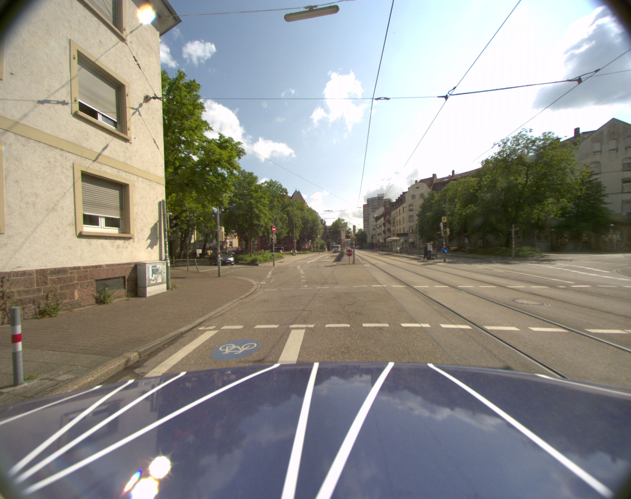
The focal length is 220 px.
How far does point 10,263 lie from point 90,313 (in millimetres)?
1826

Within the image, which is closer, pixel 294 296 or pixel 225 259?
pixel 294 296

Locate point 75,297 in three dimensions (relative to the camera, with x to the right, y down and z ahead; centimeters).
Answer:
(-591, 112, 543)

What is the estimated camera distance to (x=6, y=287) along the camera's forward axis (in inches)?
170

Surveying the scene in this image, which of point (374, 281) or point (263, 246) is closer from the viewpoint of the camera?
point (374, 281)

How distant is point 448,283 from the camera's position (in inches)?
365

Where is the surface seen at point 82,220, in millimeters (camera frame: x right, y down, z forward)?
(-6357, -843, 6010)

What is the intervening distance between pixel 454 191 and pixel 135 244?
30.8 m

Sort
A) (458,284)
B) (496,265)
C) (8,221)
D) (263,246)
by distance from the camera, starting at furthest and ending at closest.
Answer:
(263,246)
(496,265)
(458,284)
(8,221)

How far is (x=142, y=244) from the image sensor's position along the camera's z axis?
734 centimetres

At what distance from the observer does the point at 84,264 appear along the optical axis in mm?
5684

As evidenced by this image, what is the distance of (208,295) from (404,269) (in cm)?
1162

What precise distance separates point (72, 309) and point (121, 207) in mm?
3073

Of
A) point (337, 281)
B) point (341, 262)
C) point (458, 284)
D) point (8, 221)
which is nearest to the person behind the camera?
point (8, 221)

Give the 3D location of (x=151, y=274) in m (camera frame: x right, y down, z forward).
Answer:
(-5.35, 0.74, 7.18)

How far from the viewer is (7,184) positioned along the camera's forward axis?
4.40 meters

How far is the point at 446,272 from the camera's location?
12549 mm

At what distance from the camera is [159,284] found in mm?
7452

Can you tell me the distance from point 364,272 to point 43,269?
12.4 m

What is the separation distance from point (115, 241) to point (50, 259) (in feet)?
4.86

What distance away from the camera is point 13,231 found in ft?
14.7

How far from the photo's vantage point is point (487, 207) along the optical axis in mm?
22200

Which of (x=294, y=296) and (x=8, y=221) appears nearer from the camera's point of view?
(x=8, y=221)
